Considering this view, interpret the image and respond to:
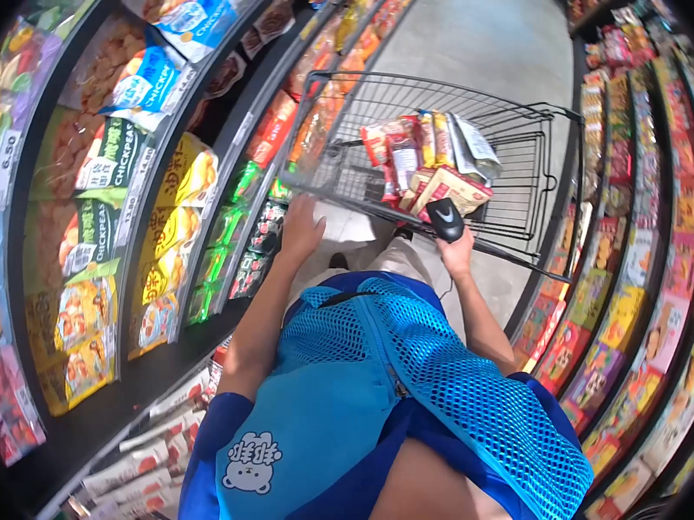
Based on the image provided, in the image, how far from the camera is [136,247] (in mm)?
376

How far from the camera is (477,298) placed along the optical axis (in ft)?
1.594

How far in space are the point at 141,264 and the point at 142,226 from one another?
11.3cm

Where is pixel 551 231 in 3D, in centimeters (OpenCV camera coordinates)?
(123.3, -16.7, 124.7)

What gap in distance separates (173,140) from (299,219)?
0.989ft

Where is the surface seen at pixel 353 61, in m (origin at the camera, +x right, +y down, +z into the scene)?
(0.036, -0.959, 1.017)

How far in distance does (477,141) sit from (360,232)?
81.5 cm

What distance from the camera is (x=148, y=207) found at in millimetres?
368

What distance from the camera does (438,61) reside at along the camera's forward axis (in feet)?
4.552

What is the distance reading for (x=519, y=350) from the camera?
1.139 m

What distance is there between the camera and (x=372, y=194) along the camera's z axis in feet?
4.424

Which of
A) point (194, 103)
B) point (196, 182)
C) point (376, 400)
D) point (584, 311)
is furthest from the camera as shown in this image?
point (584, 311)

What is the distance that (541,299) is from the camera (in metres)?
1.149

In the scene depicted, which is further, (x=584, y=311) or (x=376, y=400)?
(x=584, y=311)

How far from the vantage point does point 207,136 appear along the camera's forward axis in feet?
2.049

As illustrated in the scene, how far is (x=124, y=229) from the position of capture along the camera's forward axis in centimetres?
33.8

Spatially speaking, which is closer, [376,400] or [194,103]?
[376,400]

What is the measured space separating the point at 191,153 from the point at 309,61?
1.601 feet

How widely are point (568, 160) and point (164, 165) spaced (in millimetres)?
1932

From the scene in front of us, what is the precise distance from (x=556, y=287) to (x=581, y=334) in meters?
0.310

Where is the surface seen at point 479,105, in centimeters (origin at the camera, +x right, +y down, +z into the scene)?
(39.9, -46.1, 62.1)

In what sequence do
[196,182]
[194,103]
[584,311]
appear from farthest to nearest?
[584,311] > [196,182] > [194,103]
